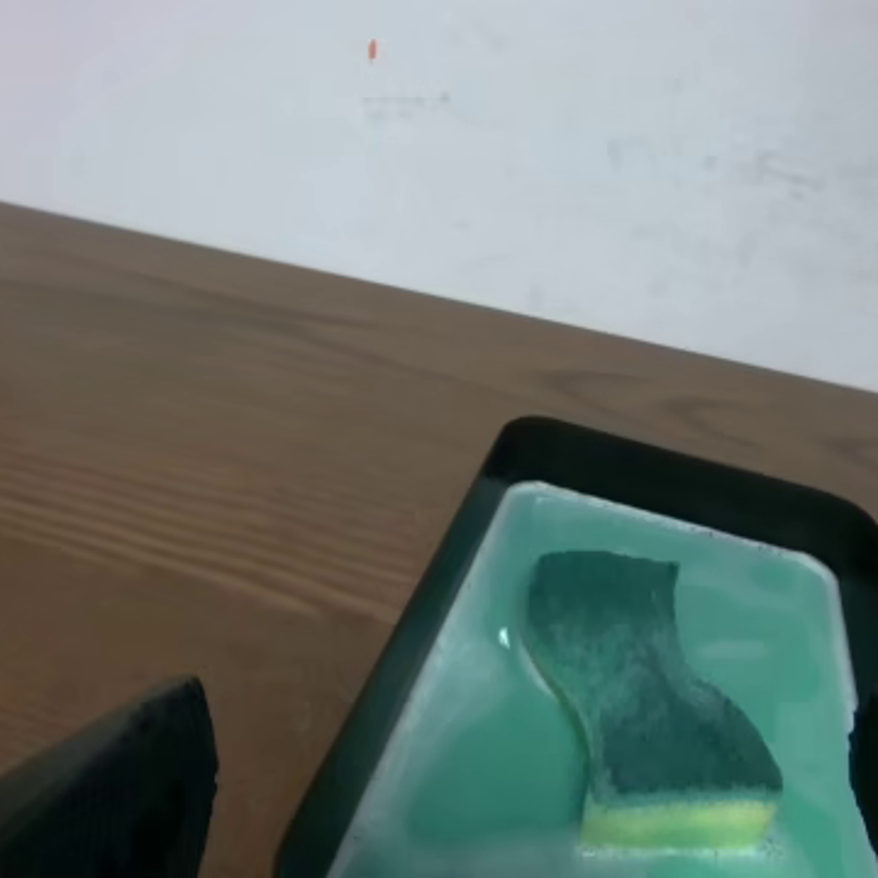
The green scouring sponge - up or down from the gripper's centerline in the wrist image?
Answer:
down
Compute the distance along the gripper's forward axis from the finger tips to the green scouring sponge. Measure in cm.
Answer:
10.9 centimeters
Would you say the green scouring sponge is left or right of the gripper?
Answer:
right
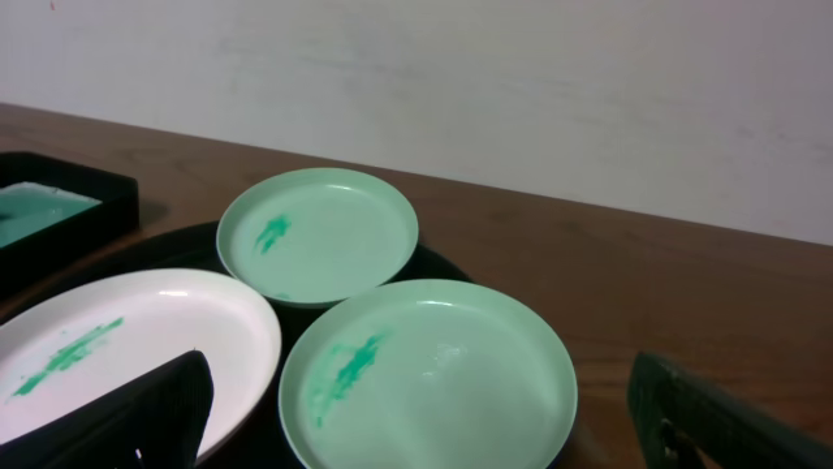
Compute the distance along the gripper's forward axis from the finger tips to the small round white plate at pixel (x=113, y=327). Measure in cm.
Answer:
17.4 centimeters
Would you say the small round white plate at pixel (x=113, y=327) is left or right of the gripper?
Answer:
left
